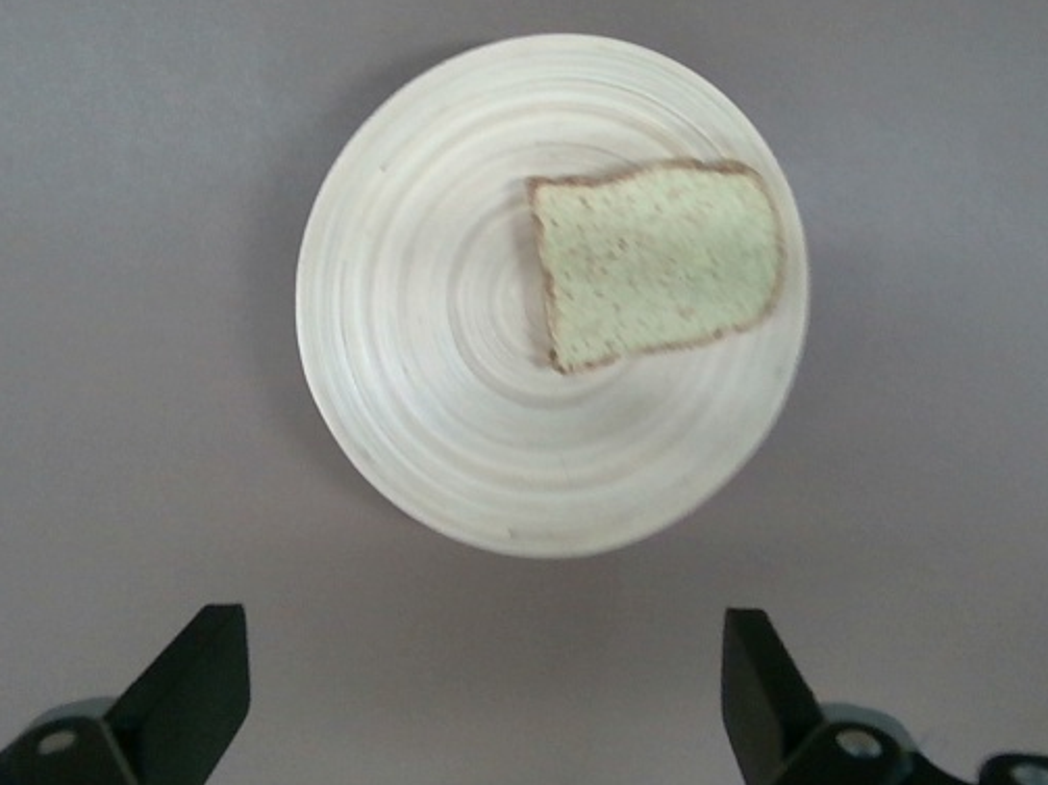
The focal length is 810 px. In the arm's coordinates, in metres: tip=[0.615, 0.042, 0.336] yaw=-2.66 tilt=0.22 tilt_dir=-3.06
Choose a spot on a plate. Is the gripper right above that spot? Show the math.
Plate: at (517, 457)
Going straight down, the gripper lands at: (407, 366)
Error right in the image ≈ 0.065 m
Error up in the image ≈ -0.062 m
Image right, in the arm's axes = (cos(yaw), sin(yaw)) = (cos(-2.66), sin(-2.66)) = (-0.886, -0.463)
Image up, in the arm's axes = (-sin(yaw), cos(yaw)) = (0.463, -0.886)
Move = error right × image right + error up × image up = 0.065 × (-0.886, -0.463) + (-0.062) × (0.463, -0.886) = (-0.086, 0.025) m
New position = tip + move = (0.615, 0.042) + (-0.086, 0.025) = (0.529, 0.067) m
Length of the move = √((-0.086)² + 0.025²) = 0.090 m
Lined up (within 0.02 m)? 0.090 ≥ 0.02, so no
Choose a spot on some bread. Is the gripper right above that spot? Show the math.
Bread: at (661, 257)
Going straight down, the gripper lands at: (407, 366)
Error right in the image ≈ 0.150 m
Error up in the image ≈ 0.060 m
Image right, in the arm's axes = (cos(yaw), sin(yaw)) = (cos(-2.66), sin(-2.66)) = (-0.886, -0.463)
Image up, in the arm's axes = (-sin(yaw), cos(yaw)) = (0.463, -0.886)
Move = error right × image right + error up × image up = 0.150 × (-0.886, -0.463) + 0.060 × (0.463, -0.886) = (-0.105, -0.123) m
New position = tip + move = (0.615, 0.042) + (-0.105, -0.123) = (0.510, -0.081) m
Length of the move = √((-0.105)² + (-0.123)²) = 0.162 m
Lined up (within 0.02 m)? 0.162 ≥ 0.02, so no
